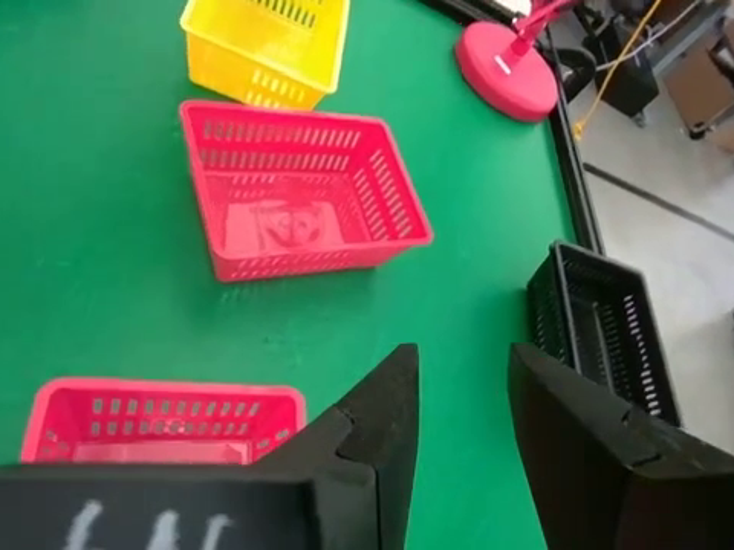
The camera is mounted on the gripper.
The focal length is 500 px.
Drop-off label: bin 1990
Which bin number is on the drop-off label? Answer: The label says bin 1990.
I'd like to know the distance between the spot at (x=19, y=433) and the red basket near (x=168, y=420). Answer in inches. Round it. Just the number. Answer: 3
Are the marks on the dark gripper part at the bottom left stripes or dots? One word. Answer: Stripes
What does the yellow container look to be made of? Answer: It looks like it's made of plastic.
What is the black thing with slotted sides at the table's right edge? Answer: It's a black basket.
